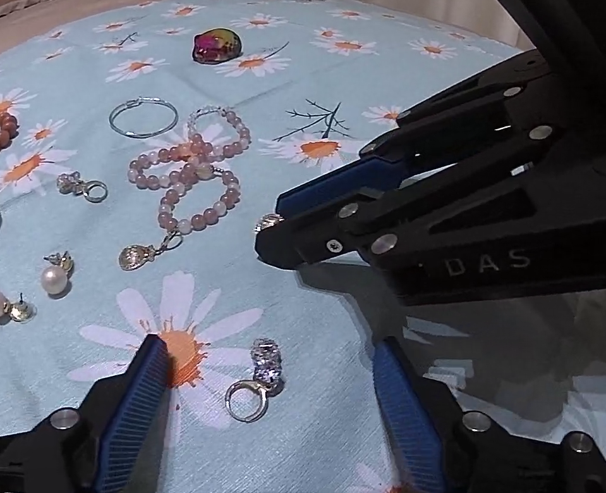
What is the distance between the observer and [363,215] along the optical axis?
10.5cm

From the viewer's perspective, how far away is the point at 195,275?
138mm

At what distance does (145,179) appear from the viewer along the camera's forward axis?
18.1 cm

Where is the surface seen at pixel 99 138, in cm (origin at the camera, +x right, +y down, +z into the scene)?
(-12.0, -6.5, 20.3)

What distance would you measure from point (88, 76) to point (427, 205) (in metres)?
0.314

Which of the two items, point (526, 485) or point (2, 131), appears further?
point (2, 131)

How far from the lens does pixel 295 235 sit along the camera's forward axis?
0.130 metres

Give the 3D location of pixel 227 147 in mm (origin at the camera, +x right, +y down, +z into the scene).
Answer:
(-41, -54, 207)

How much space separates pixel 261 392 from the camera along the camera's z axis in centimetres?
10.8

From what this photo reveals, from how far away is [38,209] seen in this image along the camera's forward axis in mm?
156

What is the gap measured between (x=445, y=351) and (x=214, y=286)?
0.085m

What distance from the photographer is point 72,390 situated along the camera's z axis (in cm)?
9.8

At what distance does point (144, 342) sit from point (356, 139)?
0.558ft

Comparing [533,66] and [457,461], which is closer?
[457,461]

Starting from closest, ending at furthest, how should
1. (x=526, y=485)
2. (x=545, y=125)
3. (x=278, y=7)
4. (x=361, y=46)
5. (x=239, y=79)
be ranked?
1. (x=526, y=485)
2. (x=545, y=125)
3. (x=239, y=79)
4. (x=361, y=46)
5. (x=278, y=7)

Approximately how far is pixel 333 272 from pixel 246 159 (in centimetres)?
8.9

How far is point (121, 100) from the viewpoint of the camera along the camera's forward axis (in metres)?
0.241
